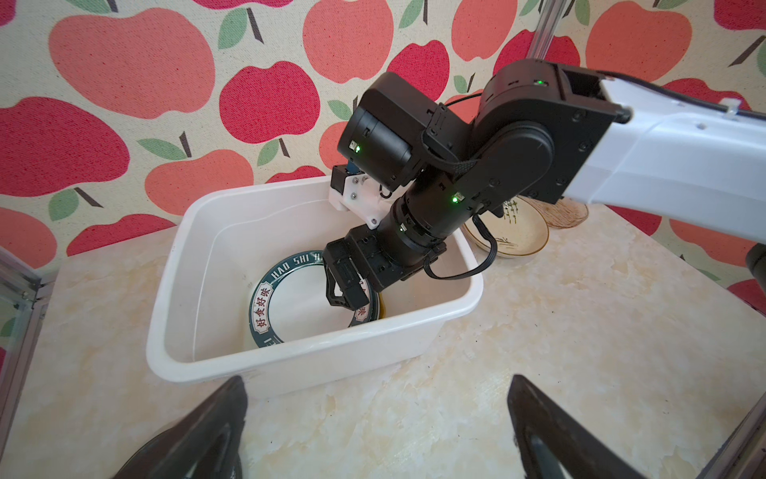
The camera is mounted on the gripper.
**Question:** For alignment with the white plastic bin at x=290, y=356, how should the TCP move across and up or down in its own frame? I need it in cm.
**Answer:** Go 7.4 cm to the left and 10.7 cm down.

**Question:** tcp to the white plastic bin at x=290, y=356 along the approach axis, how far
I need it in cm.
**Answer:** 10.5 cm from the fingertips.

